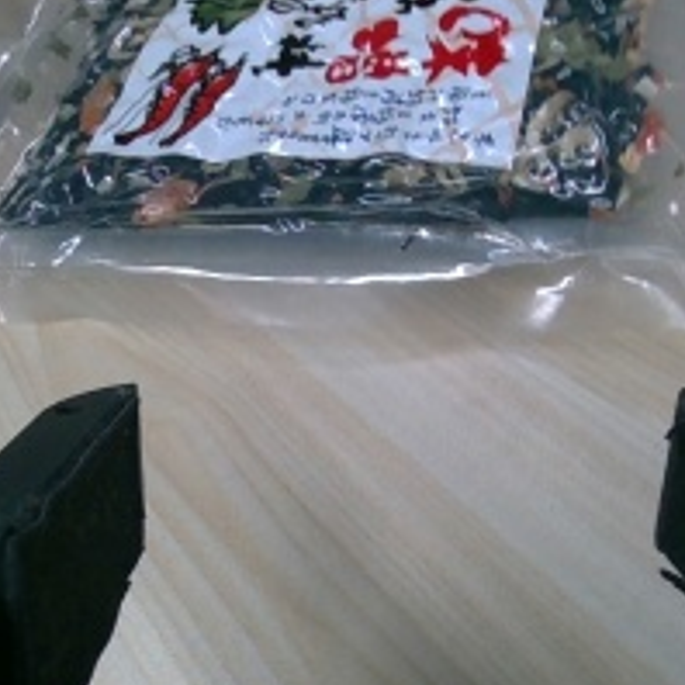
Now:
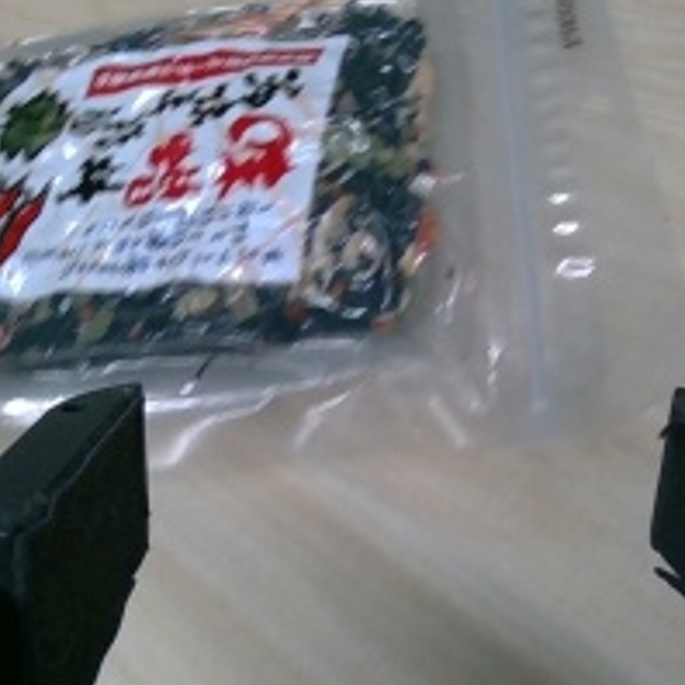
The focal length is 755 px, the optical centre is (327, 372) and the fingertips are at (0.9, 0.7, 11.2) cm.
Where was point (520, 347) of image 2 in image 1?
out of view
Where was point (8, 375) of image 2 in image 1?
[203, 226]
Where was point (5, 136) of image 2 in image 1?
[197, 10]
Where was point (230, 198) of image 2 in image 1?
[440, 83]
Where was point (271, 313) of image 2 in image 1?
[484, 192]
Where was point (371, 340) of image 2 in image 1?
[591, 227]
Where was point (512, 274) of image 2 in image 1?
out of view
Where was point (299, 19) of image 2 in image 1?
out of view
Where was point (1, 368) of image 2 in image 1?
[196, 219]
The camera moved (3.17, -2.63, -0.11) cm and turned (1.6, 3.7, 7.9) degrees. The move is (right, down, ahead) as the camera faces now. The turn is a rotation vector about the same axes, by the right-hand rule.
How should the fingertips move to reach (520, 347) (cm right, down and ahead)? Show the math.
Same point in image 1: out of view, so can't triangulate
Depth ≈ 16.8 cm
Right of the camera = (x - centre x) · depth / focal length = (520 - 327) · 16.8 / 755 = 4.3 cm
Down from the camera = (y - centre y) · depth / focal length = (347 - 372) · 16.8 / 755 = -0.6 cm
Offset = (right, down, depth) - fingertips = (4.3, -0.6, 16.8) - (0.9, 0.7, 11.2) = (3.4, -1.3, 5.6) cm
Between the fingers? no
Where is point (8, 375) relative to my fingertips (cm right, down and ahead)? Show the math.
Same point in image 1: (203, 226)
Lens distortion: small
With the camera's turn undone = (203, 226) rotated by (-1.6, -3.7, -7.9) degrees = (135, 268)
Disparity in x = 135 - 8 = 127 px
Pixels from centre = 135 - 327 = -192 px
Depth = (focal length · move right - pixels from centre · move ahead) / disparity = (755 · 3.17 - (-192) · (-0.11)) / 127 = (2393.35 - 21.12) / 127 = 2372.23 / 127 = 18.7 cm
Right of the camera = (x - centre x) · depth / focal length = (8 - 327) · 18.7 / 755 = -7.9 cm
Down from the camera = (y - centre y) · depth / focal length = (375 - 372) · 18.7 / 755 = 0.1 cm
Offset = (right, down, depth) - fingertips = (-7.9, 0.1, 18.7) - (0.9, 0.7, 11.2) = (-8.8, -0.6, 7.5) cm
Between the fingers? no
